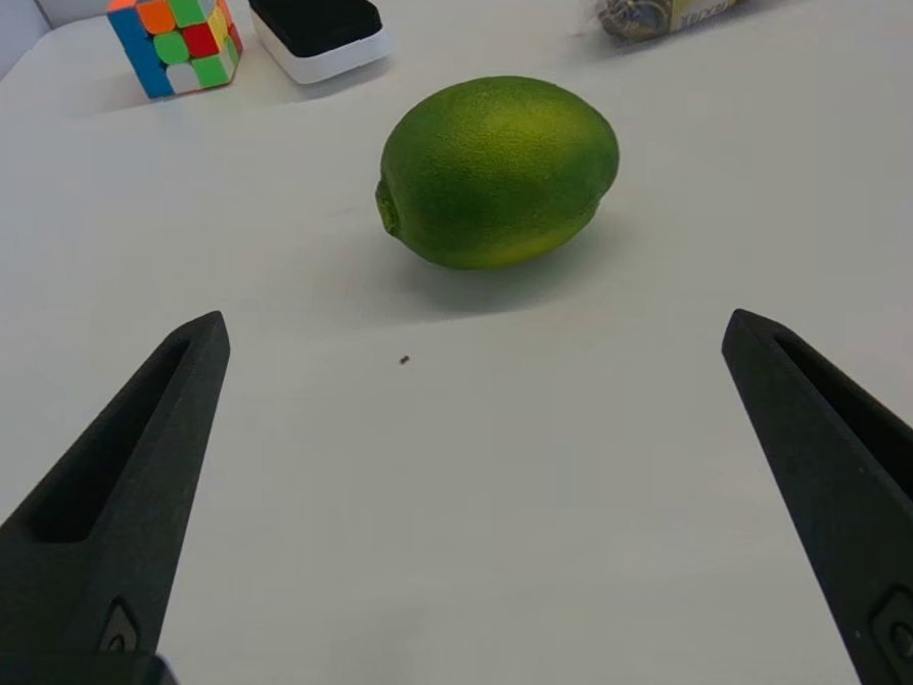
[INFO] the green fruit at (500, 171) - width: 3.3 inches
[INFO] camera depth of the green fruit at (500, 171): 8.5 inches
